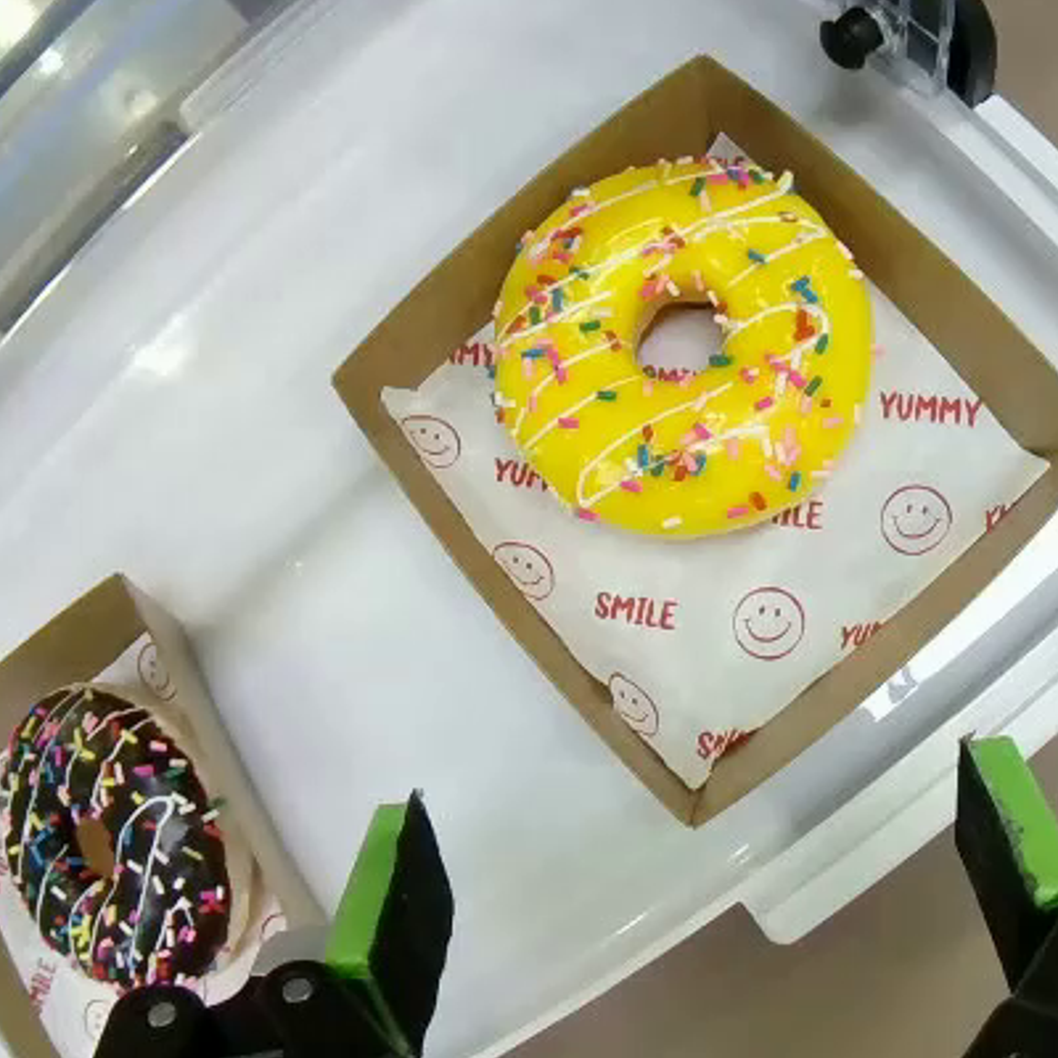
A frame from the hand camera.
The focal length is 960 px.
1. If you reflected this image in a mirror held along its bottom edge, would the reflection show the sprinkled donut at pixel column 91, row 760 to the left or right of the yellow donut at pixel column 702, row 456?
left
2. If you sort the sprinkled donut at pixel column 91, row 760 and the yellow donut at pixel column 702, row 456 by negative x ascending, which is at index 0, the sprinkled donut at pixel column 91, row 760 or the yellow donut at pixel column 702, row 456?
the yellow donut
3. Would a line sliding down from the top of the photo reach the sprinkled donut at pixel column 91, row 760 before the yellow donut at pixel column 702, row 456?
no
